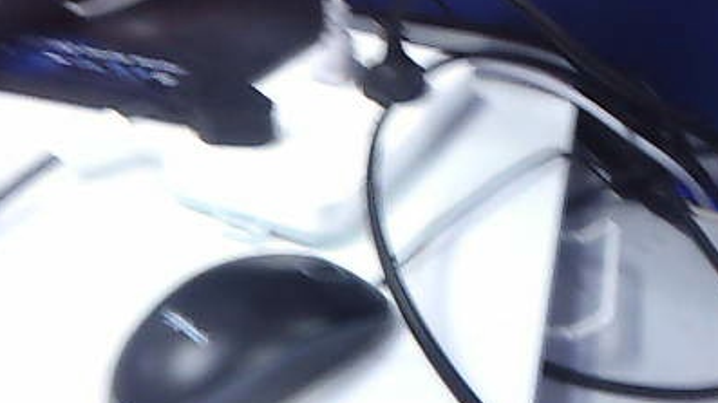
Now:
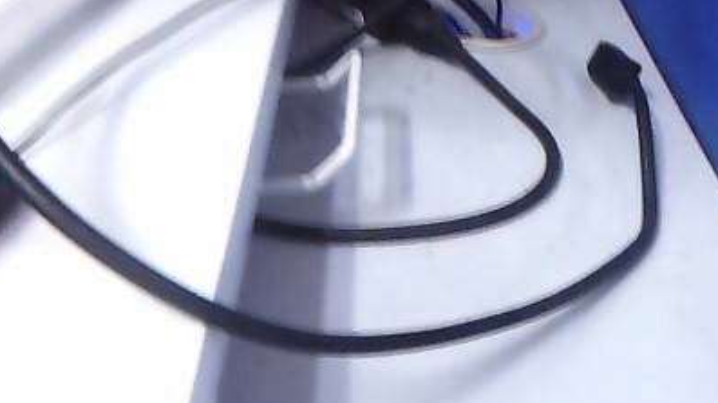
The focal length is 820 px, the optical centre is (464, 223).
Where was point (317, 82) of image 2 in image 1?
[574, 237]
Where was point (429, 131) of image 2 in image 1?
[659, 293]
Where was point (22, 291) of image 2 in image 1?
out of view
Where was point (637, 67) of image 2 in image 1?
out of view
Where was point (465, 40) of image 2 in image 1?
[695, 209]
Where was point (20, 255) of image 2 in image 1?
[390, 375]
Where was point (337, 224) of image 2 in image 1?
[578, 369]
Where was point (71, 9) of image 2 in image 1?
[413, 159]
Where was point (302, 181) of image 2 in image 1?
[563, 333]
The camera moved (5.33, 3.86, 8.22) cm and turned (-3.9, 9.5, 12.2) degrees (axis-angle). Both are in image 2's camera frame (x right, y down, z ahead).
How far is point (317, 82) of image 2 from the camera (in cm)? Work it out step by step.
In image 1: (574, 237)
Lens distortion: small
With the camera's turn undone = (574, 237) rotated by (3.9, -9.5, -12.2) degrees = (433, 173)
Shift in x = 433 - 317 = 116 px
Pixels from centre = 433 - 464 = -31 px
Depth = (focal length * move right - pixels from centre * move ahead) / shift = (820 * 5.33 - (-31) * 8.22) / 116 = (4370.6 - (-254.82)) / 116 = 4625.42 / 116 = 39.9 cm
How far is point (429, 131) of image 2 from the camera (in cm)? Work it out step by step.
In image 1: (659, 293)
Lens distortion: small
With the camera's turn undone = (659, 293) rotated by (3.9, -9.5, -12.2) degrees = (524, 209)
Shift in x = 524 - 429 = 95 px
Pixels from centre = 524 - 464 = 60 px
Depth = (focal length * move right - pixels from centre * move ahead) / shift = (820 * 5.33 - 60 * 8.22) / 95 = (4370.6 - 493.2) / 95 = 3877.4 / 95 = 40.8 cm
